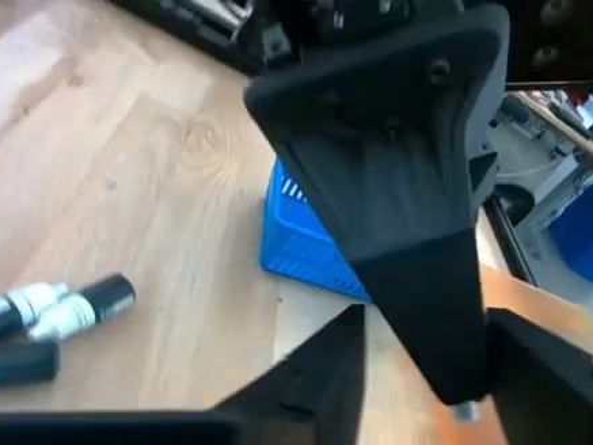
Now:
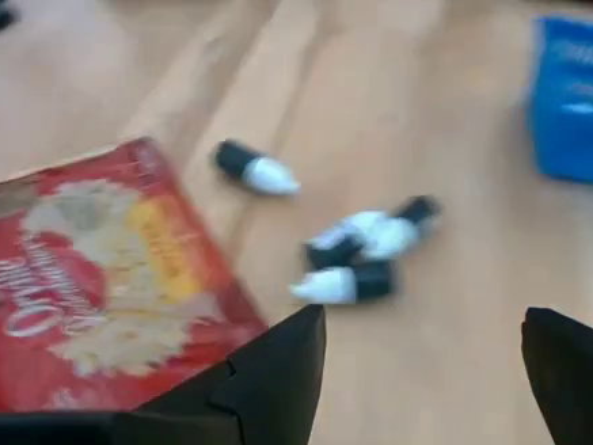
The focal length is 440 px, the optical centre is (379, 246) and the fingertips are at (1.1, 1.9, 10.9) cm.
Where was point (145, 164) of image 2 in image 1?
out of view
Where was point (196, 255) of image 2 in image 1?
out of view
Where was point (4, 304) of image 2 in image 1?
out of view
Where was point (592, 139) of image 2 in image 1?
[298, 245]
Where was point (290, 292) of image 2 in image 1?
out of view
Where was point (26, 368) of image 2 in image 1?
out of view
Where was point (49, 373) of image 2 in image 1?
out of view
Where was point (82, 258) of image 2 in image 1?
out of view
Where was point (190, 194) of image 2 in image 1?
out of view
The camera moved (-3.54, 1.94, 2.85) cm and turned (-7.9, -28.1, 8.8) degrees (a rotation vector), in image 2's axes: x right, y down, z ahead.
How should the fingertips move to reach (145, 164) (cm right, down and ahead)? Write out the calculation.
Same point in image 1: out of view, so can't triangulate
Estimated depth ≈ 23.1 cm
Right of the camera = (x − centre x) × depth ÷ focal length = (145 − 379) × 23.1 ÷ 440 = -12.3 cm
Down from the camera = (y − centre y) × depth ÷ focal length = (164 − 246) × 23.1 ÷ 440 = -4.3 cm
From the fingertips = (right, down, depth) − fingertips = (-12.3, -4.3, 23.1) − (1.1, 1.9, 10.9) = (-13.4, -6.2, 12.2) cm
Would closing now pinch that exact spot? no
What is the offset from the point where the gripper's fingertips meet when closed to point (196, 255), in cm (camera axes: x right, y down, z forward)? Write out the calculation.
Same point in image 1: out of view, so can't triangulate
Estimated depth ≈ 20.0 cm
Right of the camera = (x − centre x) × depth ÷ focal length = (196 − 379) × 20.0 ÷ 440 = -8.3 cm
Down from the camera = (y − centre y) × depth ÷ focal length = (255 − 246) × 20.0 ÷ 440 = 0.4 cm
From the fingertips = (right, down, depth) − fingertips = (-8.3, 0.4, 20.0) − (1.1, 1.9, 10.9) = (-9.4, -1.5, 9.1) cm
Would closing now pinch that exact spot? no
